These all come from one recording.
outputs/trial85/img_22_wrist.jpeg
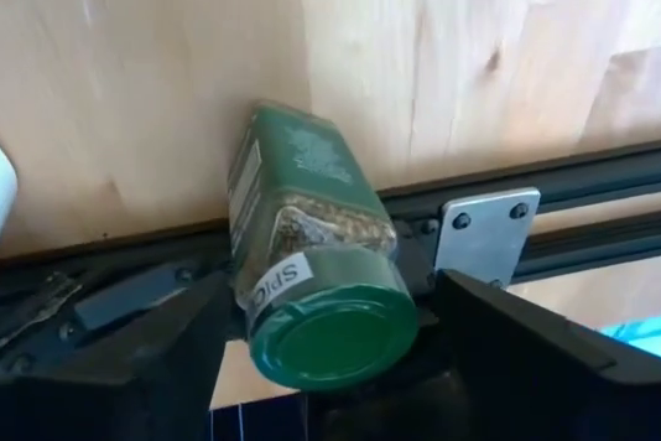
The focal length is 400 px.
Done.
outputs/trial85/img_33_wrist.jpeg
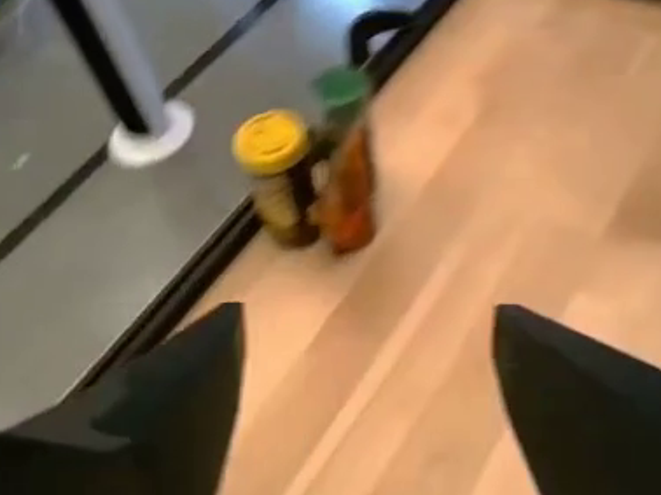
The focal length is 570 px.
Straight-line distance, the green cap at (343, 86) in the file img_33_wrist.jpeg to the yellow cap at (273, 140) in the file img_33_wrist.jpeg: 69 mm.
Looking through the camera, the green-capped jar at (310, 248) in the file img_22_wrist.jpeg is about 103 mm away.
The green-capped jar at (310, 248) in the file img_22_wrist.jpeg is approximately 49 mm in width.
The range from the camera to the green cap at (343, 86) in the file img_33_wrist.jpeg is 412 mm.
